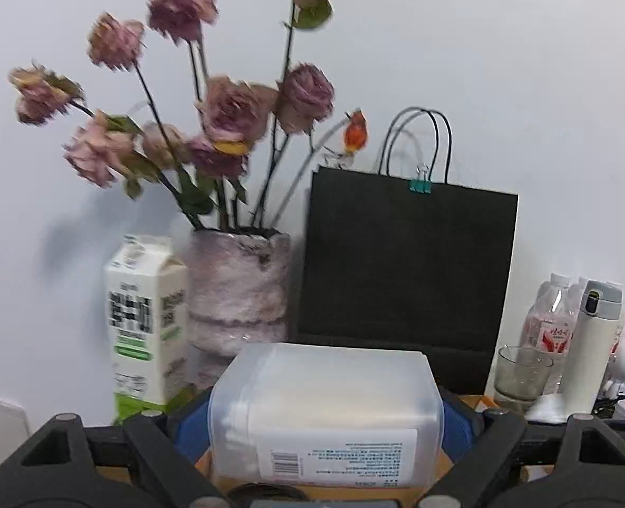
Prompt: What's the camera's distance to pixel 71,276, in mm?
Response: 582 millimeters

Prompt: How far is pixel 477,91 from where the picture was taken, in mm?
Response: 526 millimeters

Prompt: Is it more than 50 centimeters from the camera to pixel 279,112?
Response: nope

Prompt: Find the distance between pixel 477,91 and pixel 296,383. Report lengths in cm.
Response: 55.7 centimeters

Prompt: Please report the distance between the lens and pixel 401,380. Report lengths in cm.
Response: 13.0 centimeters

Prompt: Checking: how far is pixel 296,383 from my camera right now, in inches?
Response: 5.0 inches

